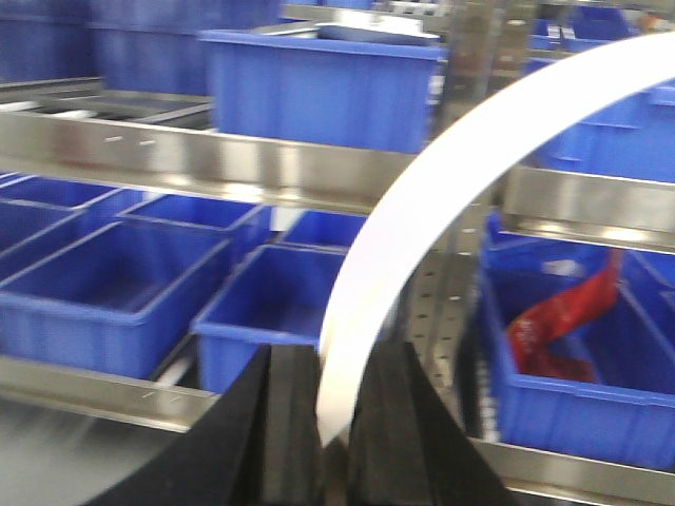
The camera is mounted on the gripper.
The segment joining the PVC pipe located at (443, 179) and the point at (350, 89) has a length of 732 mm.
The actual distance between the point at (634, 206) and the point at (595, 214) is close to 53 mm.
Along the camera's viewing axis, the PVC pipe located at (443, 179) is 88 mm out.
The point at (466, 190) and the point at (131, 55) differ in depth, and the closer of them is the point at (466, 190).
